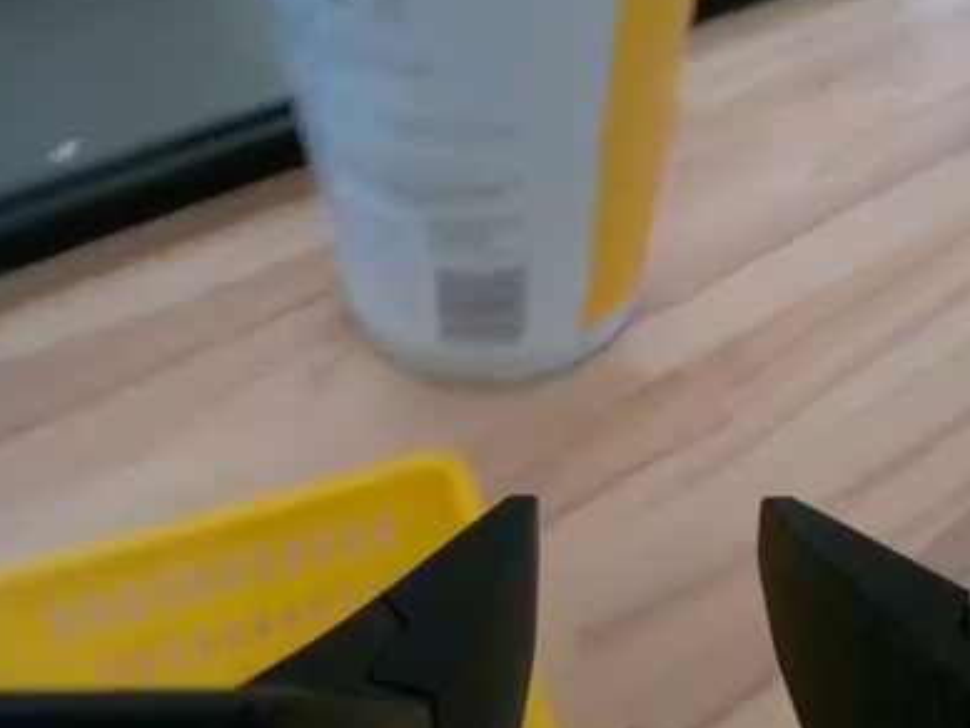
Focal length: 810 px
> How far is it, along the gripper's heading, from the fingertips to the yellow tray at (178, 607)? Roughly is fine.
Estimated 0.06 meters.
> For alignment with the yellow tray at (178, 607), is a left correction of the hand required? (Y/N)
Y.
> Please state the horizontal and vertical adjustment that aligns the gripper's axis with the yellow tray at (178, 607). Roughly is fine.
It's 0.10 meters left and 0.05 meters down in the gripper's frame.
